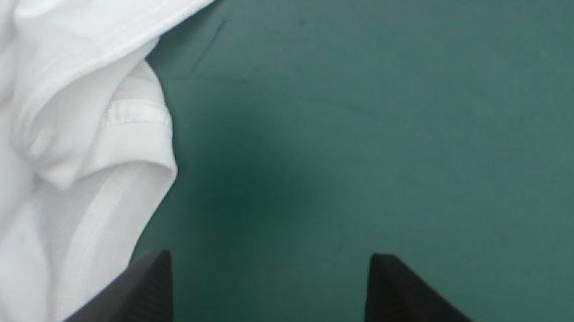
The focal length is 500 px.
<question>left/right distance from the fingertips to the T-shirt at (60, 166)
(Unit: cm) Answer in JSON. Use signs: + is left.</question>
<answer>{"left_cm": 9.1}</answer>
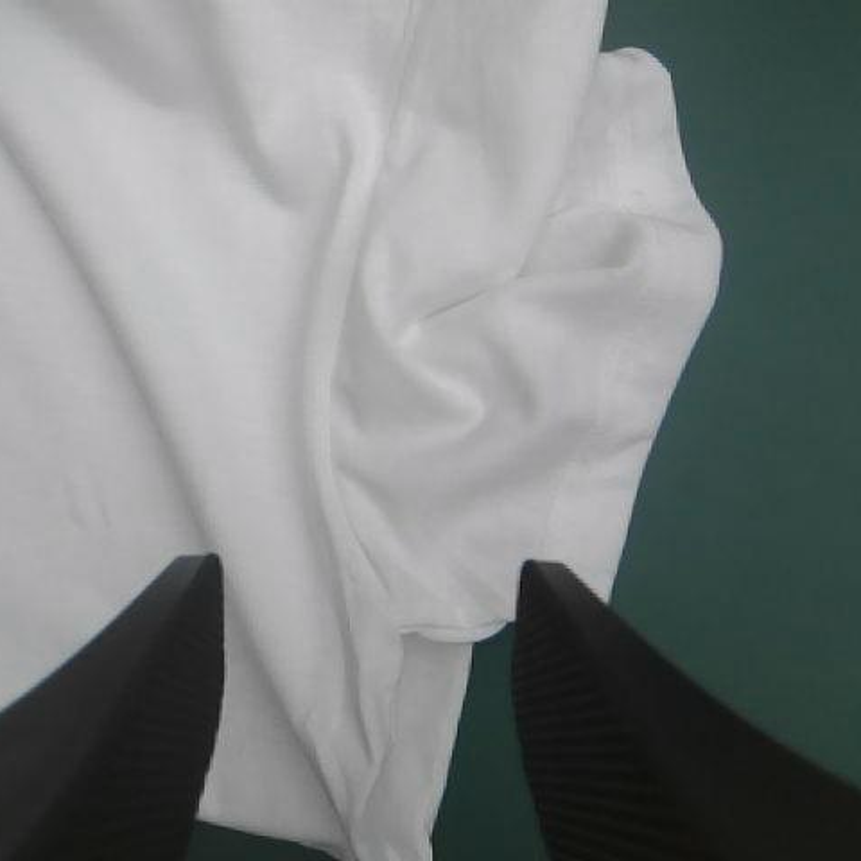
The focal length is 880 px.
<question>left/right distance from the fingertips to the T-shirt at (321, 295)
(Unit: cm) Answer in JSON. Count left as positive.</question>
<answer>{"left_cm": 1.3}</answer>
